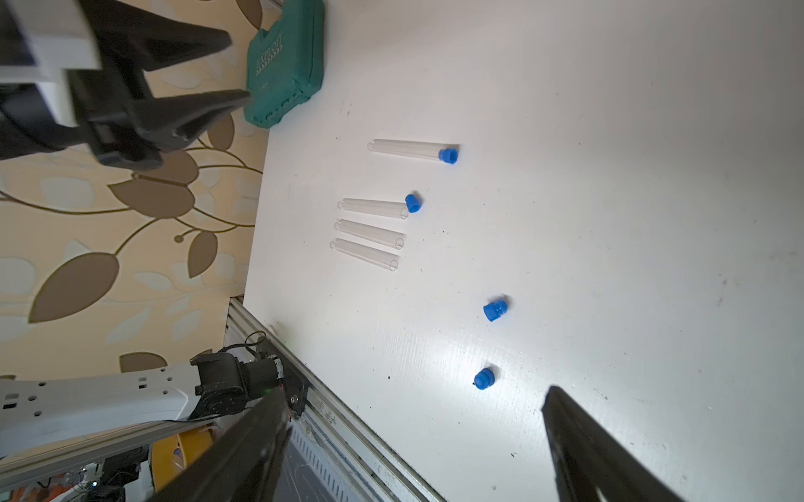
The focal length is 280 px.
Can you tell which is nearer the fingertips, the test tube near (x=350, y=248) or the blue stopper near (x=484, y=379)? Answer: the blue stopper
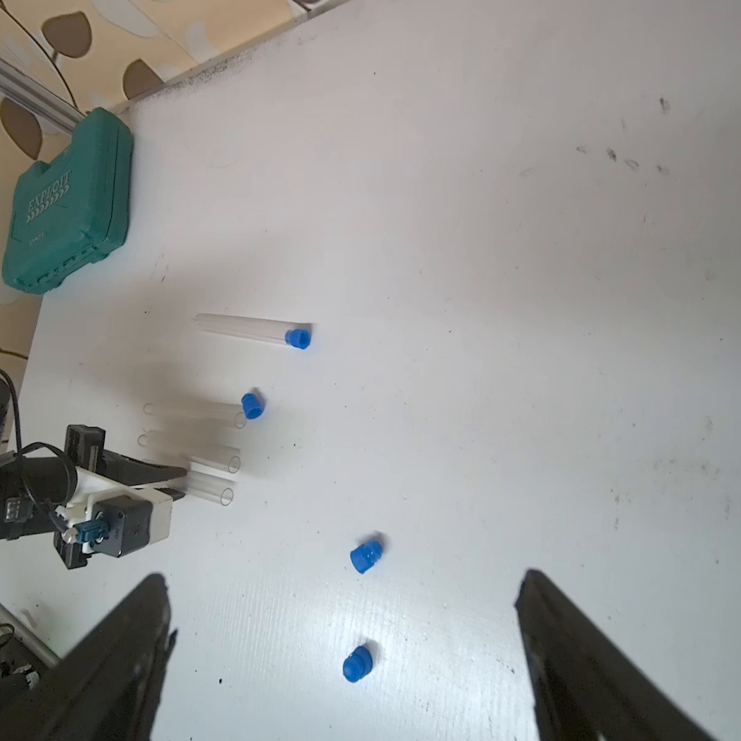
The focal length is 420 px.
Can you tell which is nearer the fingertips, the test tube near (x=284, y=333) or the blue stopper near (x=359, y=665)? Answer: the blue stopper
